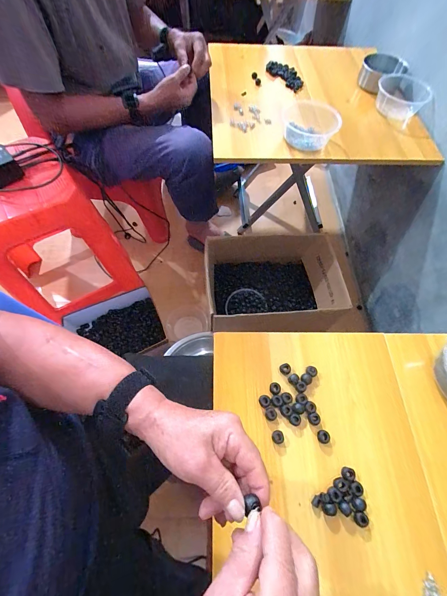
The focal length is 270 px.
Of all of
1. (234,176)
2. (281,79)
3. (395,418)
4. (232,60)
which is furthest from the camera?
(234,176)

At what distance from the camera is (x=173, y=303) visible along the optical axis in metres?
1.137

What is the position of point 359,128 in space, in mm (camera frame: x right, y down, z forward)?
(428, -532, 861)

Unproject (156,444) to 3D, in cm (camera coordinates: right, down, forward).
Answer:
(-6.4, 13.9, 26.0)

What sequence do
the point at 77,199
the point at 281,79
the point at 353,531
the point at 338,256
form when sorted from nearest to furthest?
the point at 353,531 → the point at 77,199 → the point at 281,79 → the point at 338,256

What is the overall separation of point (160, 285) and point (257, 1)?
1786 millimetres

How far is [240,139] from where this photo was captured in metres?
0.814

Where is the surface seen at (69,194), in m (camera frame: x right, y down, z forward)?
(-0.394, -0.266, 0.701)

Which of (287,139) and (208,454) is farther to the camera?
(287,139)

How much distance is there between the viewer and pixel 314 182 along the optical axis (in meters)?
1.375

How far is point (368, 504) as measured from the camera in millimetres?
366

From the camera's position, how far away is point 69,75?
901 mm

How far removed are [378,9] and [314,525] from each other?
175.6 centimetres

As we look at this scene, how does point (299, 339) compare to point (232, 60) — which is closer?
point (299, 339)

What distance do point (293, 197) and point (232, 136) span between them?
63.2 centimetres

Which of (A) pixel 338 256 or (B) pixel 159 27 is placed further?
(A) pixel 338 256

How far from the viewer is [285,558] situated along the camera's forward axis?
191mm

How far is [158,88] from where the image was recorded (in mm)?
731

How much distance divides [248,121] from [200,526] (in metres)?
0.941

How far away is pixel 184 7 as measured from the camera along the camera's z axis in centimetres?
175.8

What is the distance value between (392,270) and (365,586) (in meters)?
0.845

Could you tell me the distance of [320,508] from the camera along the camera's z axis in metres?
0.360

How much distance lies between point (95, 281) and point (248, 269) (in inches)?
26.97
